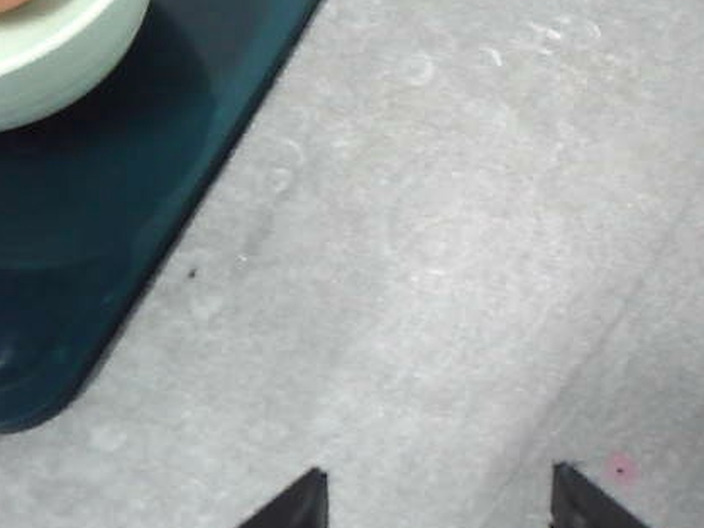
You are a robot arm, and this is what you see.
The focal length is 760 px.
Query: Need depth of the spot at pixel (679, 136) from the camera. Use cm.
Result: 29.1 cm
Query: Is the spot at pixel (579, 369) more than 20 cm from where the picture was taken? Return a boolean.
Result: true
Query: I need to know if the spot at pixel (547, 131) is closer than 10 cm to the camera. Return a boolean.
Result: false
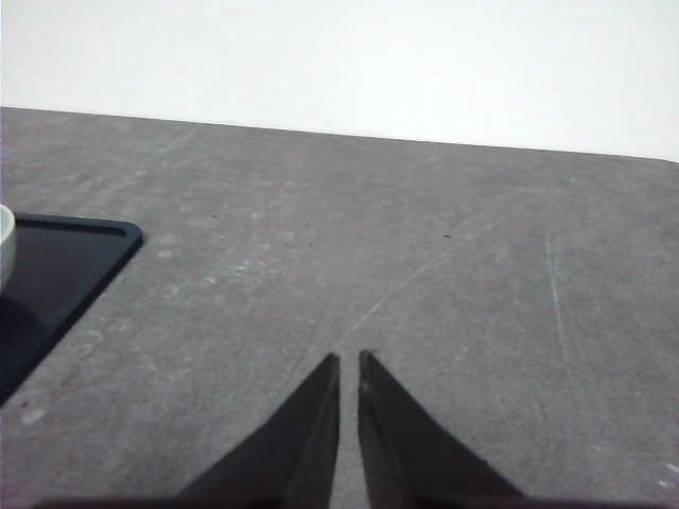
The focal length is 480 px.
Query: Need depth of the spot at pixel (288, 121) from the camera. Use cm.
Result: 70.6 cm
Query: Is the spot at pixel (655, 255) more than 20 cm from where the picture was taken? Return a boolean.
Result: true
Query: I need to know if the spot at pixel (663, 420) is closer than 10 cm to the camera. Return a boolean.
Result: false
